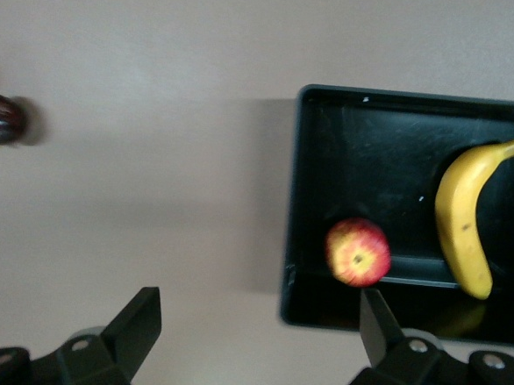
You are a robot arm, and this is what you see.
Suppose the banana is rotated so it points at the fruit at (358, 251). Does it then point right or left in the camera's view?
Left
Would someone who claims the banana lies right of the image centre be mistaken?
No
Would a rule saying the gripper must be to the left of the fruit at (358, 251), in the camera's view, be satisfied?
Yes
